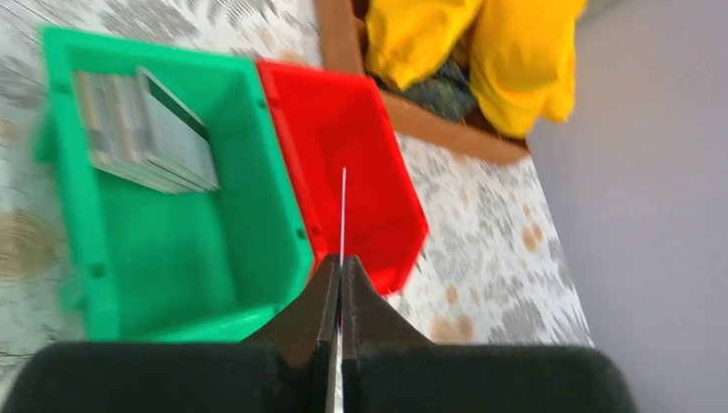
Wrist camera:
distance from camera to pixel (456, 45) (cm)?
51.1 centimeters
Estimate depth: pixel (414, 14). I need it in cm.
43.3 centimeters
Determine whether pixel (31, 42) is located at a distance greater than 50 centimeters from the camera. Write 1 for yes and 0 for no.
0
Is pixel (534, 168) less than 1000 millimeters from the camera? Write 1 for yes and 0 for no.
1
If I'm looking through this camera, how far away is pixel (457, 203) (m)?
0.549 meters
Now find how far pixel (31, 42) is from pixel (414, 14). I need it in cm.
32.6 centimeters
